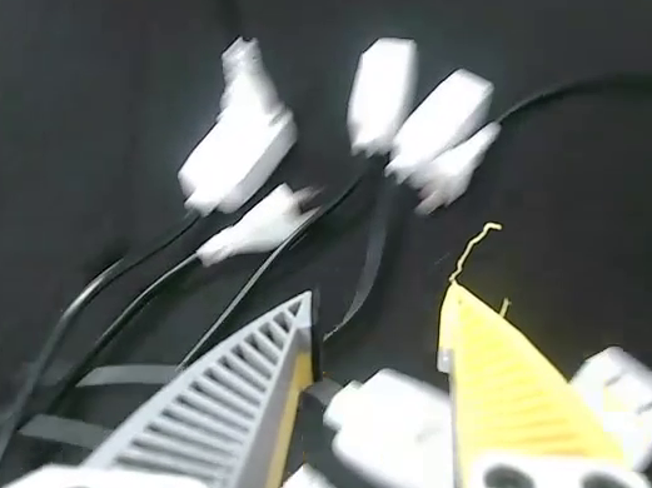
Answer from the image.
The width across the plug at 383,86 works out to 28 millimeters.
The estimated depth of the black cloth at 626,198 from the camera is 260 millimeters.
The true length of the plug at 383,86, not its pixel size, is 59 millimeters.
